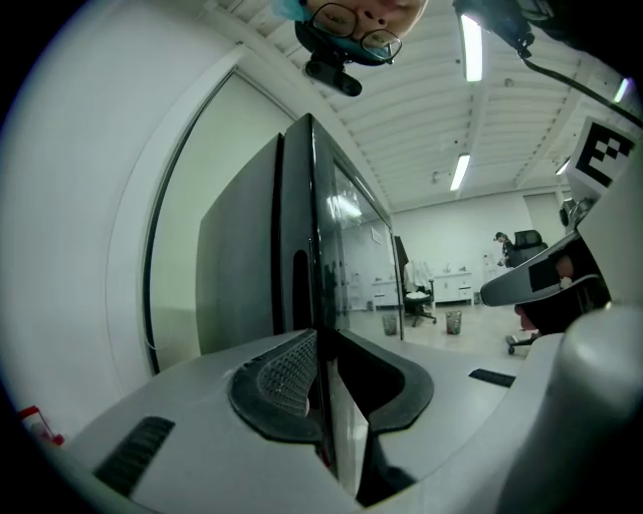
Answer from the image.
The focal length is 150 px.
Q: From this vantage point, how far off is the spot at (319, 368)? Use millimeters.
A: 94
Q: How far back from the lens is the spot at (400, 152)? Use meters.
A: 2.274
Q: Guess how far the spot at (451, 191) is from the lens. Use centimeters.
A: 322.9
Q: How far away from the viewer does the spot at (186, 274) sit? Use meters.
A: 0.549
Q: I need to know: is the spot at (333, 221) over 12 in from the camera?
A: No
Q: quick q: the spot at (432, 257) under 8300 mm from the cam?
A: Yes
